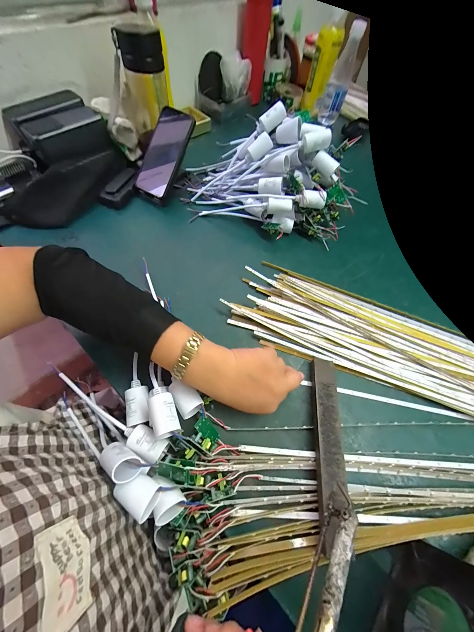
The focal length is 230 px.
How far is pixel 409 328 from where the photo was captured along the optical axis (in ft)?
1.230

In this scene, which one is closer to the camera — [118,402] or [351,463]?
[351,463]

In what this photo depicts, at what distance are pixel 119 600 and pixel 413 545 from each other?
11.51 inches

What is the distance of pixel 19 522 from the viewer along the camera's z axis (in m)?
0.150

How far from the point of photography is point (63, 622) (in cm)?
14.7

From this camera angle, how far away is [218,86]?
0.623 m

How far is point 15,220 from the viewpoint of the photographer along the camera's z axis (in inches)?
16.53

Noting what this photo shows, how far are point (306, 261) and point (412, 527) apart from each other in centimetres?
38.4

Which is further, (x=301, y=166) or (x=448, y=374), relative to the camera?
(x=301, y=166)

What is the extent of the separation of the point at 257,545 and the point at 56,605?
6.89 inches

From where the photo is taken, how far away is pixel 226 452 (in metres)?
0.275

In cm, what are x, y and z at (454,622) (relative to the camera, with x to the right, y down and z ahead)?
(17.0, 23.9, 17.7)

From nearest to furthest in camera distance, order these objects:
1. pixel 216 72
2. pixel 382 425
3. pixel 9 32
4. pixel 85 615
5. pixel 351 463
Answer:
pixel 85 615
pixel 351 463
pixel 382 425
pixel 9 32
pixel 216 72

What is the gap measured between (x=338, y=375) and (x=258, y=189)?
1.140 feet

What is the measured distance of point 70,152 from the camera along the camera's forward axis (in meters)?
0.426

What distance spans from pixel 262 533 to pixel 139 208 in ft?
1.838

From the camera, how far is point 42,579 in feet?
0.484

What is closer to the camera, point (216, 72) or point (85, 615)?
point (85, 615)

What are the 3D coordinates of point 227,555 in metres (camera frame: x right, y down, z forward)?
(-0.009, 0.249, 0.236)

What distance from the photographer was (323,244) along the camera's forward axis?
449 mm

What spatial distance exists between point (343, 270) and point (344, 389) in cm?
22.2

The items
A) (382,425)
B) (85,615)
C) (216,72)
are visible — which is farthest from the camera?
(216,72)

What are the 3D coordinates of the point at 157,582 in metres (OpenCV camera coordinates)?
(-0.086, 0.291, 0.247)
